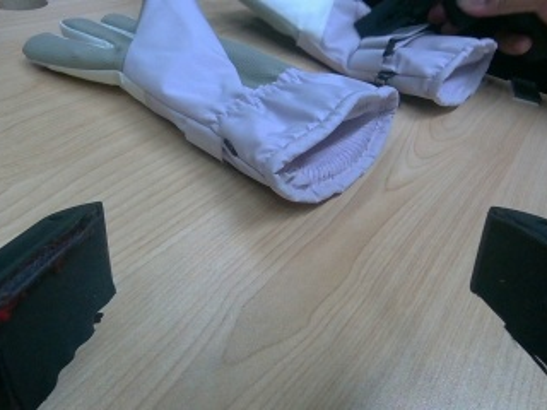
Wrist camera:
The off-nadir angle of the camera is 48 degrees.
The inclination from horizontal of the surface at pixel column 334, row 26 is 40 degrees.
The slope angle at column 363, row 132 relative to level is 57 degrees.
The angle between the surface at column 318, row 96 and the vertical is 78 degrees.
